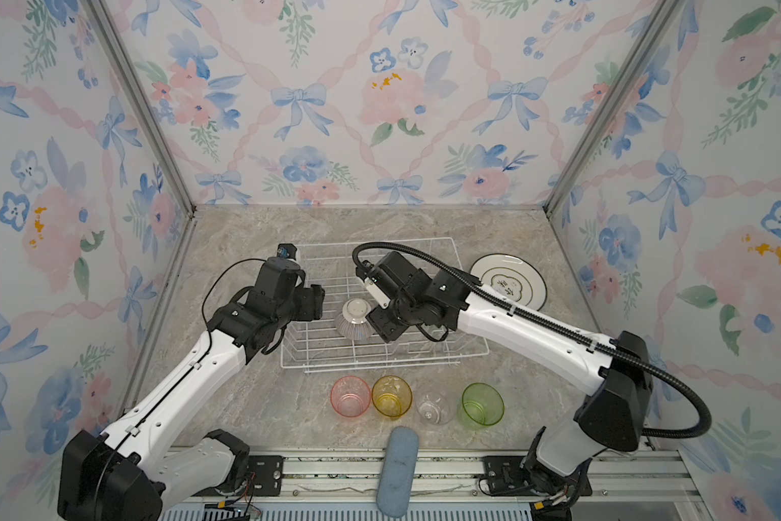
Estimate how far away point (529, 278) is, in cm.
101.7
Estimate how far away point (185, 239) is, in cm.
118.8
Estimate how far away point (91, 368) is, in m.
0.799
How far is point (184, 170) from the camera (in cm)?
115.5
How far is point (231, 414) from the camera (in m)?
0.832
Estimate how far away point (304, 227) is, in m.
1.181
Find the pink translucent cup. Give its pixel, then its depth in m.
(350, 396), 0.853 m
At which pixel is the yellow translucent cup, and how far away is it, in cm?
(391, 395), 84.9 cm
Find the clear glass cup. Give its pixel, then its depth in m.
(437, 406), 0.834 m
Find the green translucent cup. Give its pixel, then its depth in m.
(481, 405), 0.837 m
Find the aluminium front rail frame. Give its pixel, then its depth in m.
(229, 482), 0.661 m
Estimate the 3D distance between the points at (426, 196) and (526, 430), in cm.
71.9
